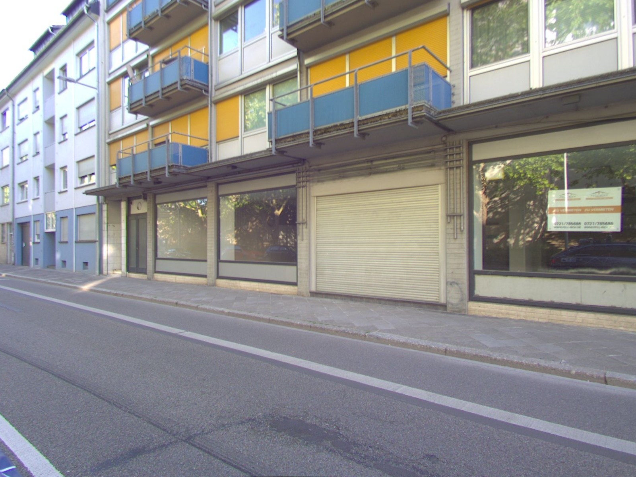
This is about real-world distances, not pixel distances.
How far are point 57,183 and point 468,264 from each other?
2292 cm

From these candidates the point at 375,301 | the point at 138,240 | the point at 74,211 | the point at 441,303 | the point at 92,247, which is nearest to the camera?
the point at 441,303

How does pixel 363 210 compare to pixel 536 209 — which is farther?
pixel 536 209

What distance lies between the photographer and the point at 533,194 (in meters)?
13.1

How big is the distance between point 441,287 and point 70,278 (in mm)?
16386

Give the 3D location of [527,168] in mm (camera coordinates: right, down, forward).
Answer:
(4487, -1467, 8869)

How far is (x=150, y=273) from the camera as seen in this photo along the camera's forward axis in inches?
603

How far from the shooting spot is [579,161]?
322 inches

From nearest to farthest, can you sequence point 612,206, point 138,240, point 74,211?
1. point 612,206
2. point 138,240
3. point 74,211

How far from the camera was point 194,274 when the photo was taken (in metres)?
13.7

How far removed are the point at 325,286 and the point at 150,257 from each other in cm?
861

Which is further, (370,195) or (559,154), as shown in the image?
(370,195)

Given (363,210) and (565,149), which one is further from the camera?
(363,210)

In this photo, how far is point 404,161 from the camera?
8.91m

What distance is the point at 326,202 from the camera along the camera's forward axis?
10209 mm

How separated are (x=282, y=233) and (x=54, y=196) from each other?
13.8 meters

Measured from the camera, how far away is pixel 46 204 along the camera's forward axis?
23137 mm

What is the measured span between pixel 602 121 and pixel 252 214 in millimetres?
15088

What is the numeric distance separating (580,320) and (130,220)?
15.8 metres

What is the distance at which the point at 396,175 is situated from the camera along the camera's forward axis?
904 centimetres

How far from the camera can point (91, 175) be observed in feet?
64.2

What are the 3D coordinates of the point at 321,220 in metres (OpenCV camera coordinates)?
(0.08, -0.45, 10.35)

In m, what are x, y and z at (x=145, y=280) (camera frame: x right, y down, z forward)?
(-7.01, 1.64, 15.69)
